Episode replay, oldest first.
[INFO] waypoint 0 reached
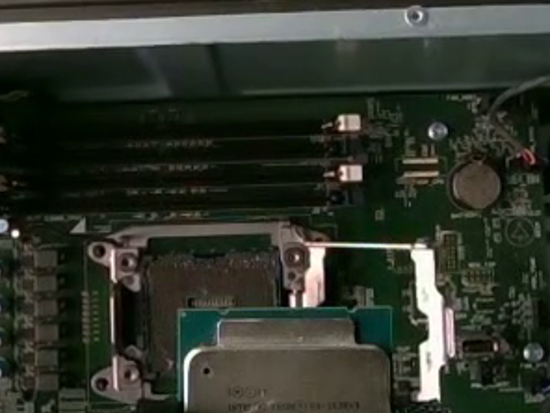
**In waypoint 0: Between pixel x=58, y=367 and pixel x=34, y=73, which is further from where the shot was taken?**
pixel x=58, y=367

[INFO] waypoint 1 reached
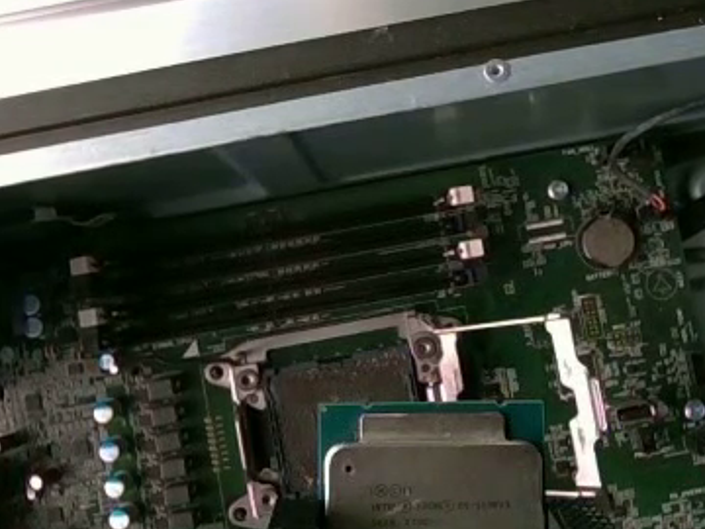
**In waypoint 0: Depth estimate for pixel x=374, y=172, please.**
around 0.317 meters

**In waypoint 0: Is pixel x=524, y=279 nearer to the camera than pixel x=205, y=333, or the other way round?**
pixel x=205, y=333

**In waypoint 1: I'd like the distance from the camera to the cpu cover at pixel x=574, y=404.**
around 0.300 meters

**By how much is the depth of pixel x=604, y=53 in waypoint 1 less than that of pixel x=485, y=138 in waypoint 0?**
0.160 meters

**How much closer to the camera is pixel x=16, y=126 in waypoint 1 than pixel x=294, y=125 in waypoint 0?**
0.148 meters

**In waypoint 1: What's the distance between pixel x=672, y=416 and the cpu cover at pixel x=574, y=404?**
around 0.038 meters

